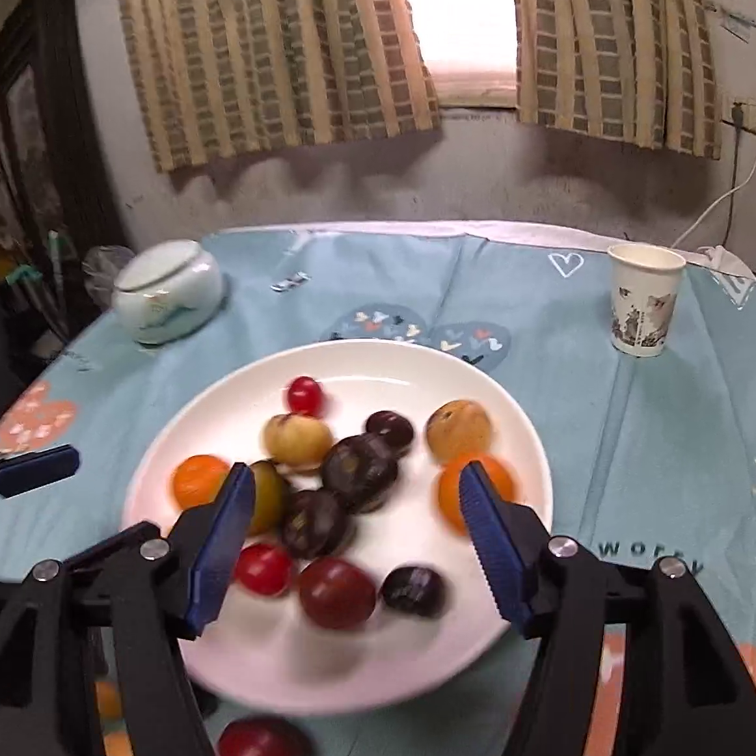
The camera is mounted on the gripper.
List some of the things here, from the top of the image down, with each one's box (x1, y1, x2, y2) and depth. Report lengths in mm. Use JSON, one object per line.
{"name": "white ceramic jar", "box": [112, 240, 224, 345], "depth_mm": 385}
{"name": "paper cup", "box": [608, 243, 686, 357], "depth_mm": 243}
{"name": "white plate", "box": [124, 340, 552, 715], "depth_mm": 162}
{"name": "red cherry tomato", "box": [286, 376, 325, 418], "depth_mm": 275}
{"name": "yellow fruit", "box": [425, 399, 493, 465], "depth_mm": 219}
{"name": "dark purple fruit", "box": [364, 411, 415, 457], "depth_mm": 244}
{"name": "yellow fruit", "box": [262, 414, 334, 470], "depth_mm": 228}
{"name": "dark purple fruit", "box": [320, 433, 398, 513], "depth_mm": 216}
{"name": "orange fruit", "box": [435, 453, 517, 535], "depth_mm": 191}
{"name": "orange fruit", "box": [171, 455, 230, 510], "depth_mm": 213}
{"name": "green fruit", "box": [248, 460, 290, 536], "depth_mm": 199}
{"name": "dark purple fruit", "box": [280, 490, 351, 559], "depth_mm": 196}
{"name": "red cherry tomato", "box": [234, 543, 295, 597], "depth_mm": 178}
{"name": "dark red fruit", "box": [299, 557, 377, 630], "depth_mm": 156}
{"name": "dark purple fruit", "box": [381, 565, 446, 619], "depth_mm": 162}

